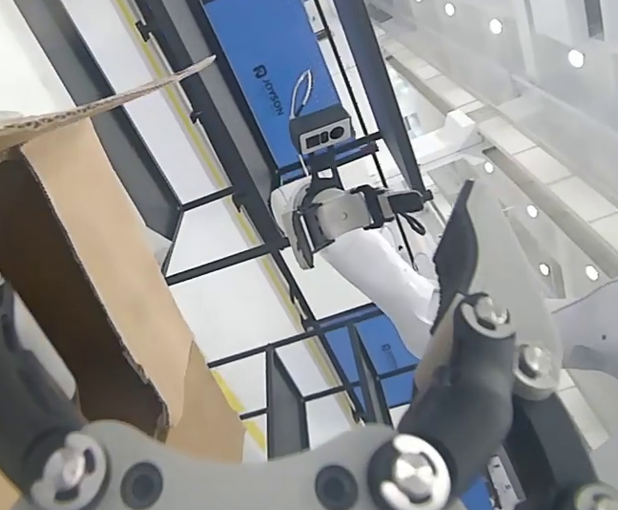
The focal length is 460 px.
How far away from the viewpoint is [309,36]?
2721 mm

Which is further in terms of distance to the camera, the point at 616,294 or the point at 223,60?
the point at 223,60

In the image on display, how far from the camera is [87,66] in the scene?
1.107 m

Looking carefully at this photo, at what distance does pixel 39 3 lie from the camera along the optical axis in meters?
0.935

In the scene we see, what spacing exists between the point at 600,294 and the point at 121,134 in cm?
114.2

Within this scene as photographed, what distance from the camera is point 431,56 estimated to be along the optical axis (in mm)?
6669

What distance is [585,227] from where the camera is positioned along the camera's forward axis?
5540 mm

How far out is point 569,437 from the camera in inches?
3.45

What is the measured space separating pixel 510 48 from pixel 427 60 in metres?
1.241

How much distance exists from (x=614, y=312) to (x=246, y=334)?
2378mm

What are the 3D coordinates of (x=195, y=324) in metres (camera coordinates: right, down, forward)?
(-0.544, 0.330, 2.227)

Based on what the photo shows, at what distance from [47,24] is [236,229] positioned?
226.9 cm

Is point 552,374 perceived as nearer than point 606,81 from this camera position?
Yes

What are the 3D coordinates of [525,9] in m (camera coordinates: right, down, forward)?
(2.560, -2.827, 5.180)

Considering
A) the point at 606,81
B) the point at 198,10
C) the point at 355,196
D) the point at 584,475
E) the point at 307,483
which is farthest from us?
the point at 606,81

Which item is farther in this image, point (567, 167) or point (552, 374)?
point (567, 167)

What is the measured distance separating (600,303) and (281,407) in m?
1.353

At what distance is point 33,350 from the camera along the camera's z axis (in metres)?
0.076

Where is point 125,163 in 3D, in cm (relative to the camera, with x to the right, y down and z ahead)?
(-50.5, -24.3, 119.2)

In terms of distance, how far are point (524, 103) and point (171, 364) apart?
21.484 feet

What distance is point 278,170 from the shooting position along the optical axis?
1308 millimetres

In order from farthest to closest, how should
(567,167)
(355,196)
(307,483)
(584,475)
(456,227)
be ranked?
(567,167) > (355,196) > (456,227) > (584,475) > (307,483)

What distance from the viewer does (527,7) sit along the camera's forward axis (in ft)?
16.911
